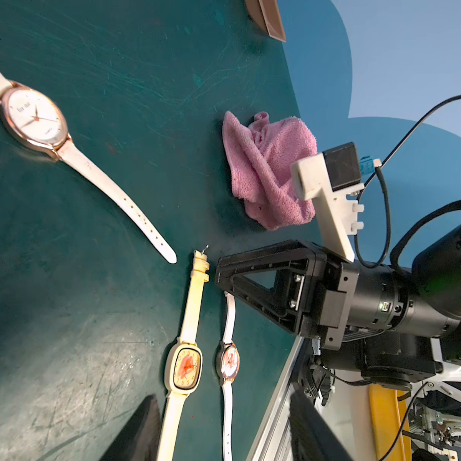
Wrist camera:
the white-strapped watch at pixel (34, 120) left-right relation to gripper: left
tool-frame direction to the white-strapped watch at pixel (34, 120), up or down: up
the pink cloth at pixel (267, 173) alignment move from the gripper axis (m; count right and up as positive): 0.045, 0.032
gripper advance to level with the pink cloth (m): 0.217
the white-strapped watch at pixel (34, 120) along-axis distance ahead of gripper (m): 0.087
